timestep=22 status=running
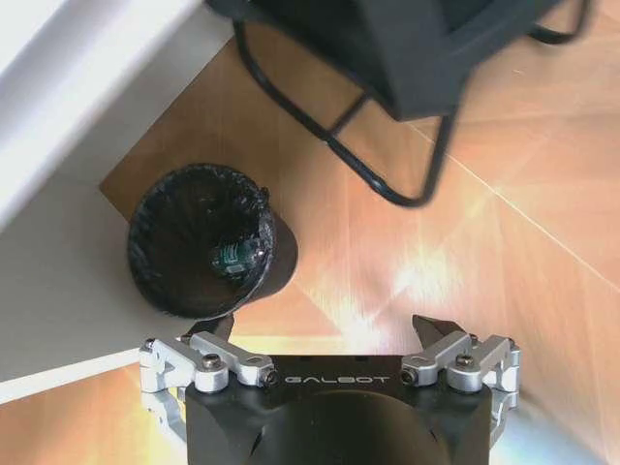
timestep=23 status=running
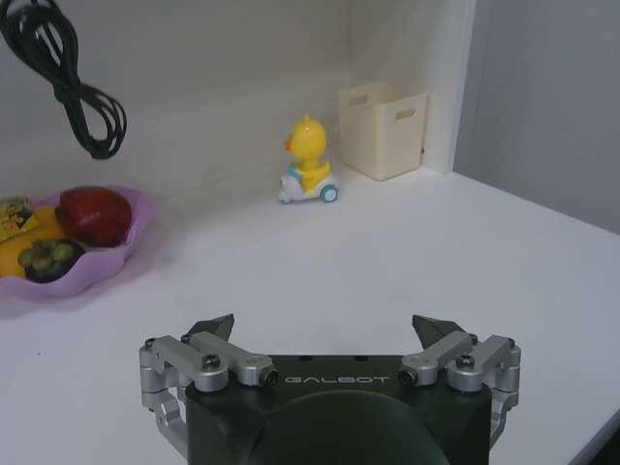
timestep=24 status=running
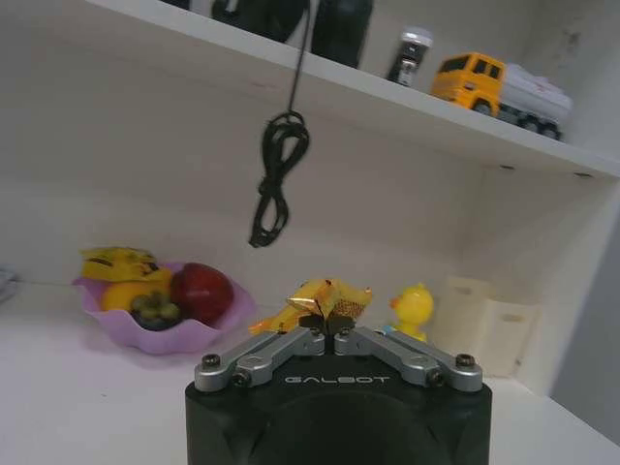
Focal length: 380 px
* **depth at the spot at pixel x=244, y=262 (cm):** 62
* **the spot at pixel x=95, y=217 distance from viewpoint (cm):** 54
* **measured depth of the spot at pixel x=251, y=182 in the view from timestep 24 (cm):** 59
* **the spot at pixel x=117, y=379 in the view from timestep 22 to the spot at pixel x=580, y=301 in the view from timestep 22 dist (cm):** 96
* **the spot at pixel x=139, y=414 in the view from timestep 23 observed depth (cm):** 31
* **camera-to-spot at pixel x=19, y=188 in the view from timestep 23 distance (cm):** 51
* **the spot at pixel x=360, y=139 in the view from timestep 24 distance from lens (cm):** 63
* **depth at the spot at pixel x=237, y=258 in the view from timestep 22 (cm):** 79
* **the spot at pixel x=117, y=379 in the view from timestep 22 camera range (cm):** 84
